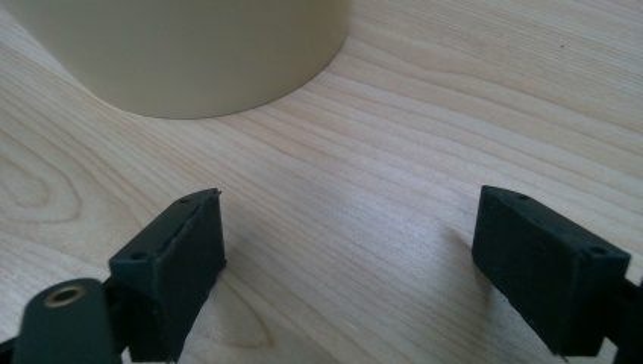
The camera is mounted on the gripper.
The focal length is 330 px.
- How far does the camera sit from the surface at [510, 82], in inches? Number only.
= 5.4
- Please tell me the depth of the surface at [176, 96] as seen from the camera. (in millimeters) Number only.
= 115
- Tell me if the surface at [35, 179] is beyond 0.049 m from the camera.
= yep
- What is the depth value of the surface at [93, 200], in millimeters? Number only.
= 110
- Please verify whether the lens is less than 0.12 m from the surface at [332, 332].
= yep
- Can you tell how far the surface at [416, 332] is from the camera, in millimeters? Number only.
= 91
